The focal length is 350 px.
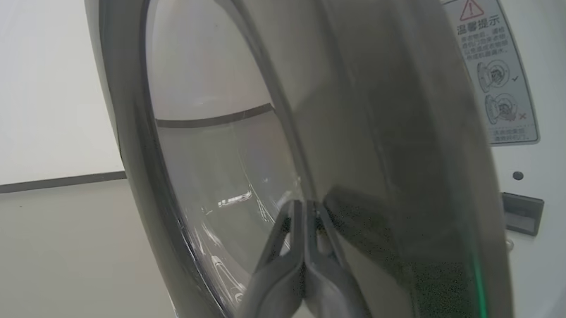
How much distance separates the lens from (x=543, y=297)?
0.641 ft

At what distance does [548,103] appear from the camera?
172 millimetres

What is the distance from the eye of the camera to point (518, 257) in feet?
0.663

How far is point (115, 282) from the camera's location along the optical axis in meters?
0.941

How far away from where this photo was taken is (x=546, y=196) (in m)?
0.183

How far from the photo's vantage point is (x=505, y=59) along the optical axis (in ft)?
0.591

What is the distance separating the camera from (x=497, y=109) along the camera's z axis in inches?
7.46

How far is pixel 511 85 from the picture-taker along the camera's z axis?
0.595ft

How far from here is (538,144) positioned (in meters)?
0.180
